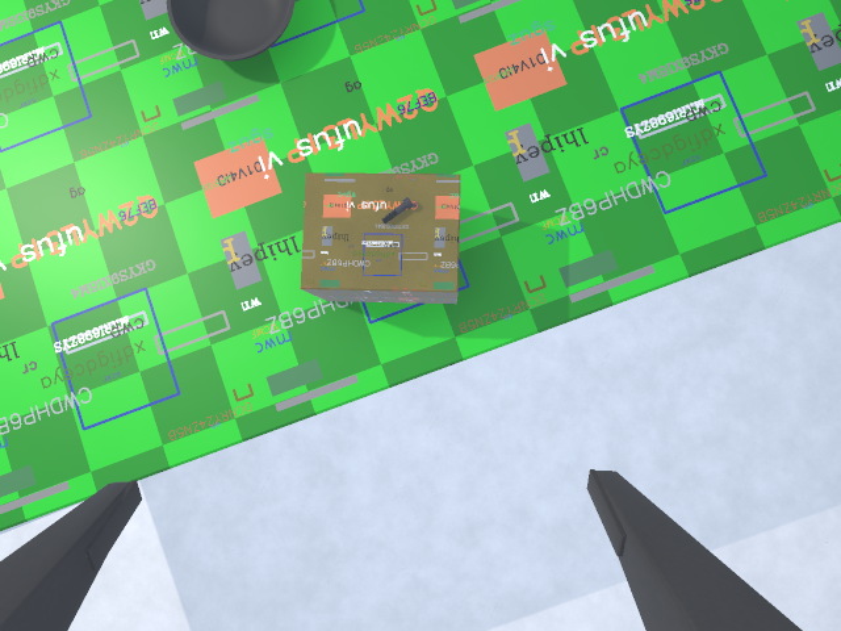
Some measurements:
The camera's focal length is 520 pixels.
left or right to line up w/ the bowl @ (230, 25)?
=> left
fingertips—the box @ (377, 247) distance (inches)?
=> 8.0
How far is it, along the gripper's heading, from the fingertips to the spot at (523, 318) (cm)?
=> 23.8
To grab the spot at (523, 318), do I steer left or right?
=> right
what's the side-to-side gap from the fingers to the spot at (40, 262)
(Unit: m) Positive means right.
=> -0.258
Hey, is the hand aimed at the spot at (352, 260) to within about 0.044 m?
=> Yes.
